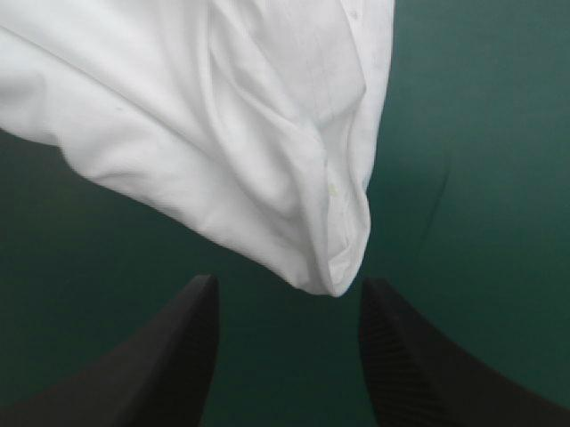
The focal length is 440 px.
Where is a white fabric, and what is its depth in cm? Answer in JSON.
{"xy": [228, 113], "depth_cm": 16.1}
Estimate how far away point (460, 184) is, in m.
0.188
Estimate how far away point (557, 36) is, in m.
0.174
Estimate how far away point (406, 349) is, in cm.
8.3
